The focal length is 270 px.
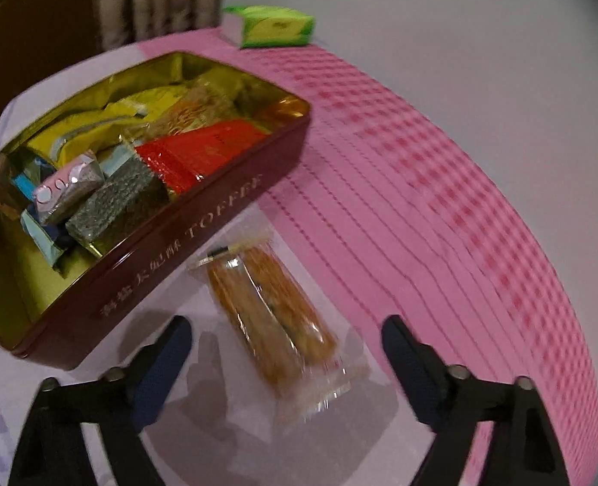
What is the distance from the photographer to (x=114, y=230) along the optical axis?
11.2 cm

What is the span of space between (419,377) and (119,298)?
132mm

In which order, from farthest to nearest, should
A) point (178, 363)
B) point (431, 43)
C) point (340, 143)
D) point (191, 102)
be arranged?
point (431, 43)
point (340, 143)
point (191, 102)
point (178, 363)

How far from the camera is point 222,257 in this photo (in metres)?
0.138

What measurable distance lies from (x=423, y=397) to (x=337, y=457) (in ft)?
0.257

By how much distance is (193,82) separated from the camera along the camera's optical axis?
0.220 meters

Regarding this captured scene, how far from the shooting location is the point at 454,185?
0.815 ft

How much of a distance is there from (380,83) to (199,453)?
47.7 cm

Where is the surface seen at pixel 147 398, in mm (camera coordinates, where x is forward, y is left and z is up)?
(64, 48, -50)

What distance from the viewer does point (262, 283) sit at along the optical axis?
132 mm

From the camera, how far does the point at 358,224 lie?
0.619ft

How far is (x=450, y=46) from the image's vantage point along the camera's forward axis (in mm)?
239

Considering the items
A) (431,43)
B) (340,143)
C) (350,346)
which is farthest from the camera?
(431,43)

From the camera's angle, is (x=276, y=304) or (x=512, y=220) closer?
(x=276, y=304)

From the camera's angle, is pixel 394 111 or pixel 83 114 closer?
pixel 83 114

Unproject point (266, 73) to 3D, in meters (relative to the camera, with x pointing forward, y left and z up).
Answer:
(0.291, 0.040, 0.218)

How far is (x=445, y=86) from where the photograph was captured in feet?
0.917

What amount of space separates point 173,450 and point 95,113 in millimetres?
241

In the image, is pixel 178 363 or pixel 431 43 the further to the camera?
pixel 431 43

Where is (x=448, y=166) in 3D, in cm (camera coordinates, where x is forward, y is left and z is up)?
(26.5, -17.3, 8.8)

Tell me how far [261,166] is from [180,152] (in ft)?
0.163

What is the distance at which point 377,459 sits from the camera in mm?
108

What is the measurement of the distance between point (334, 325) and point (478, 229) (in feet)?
0.610
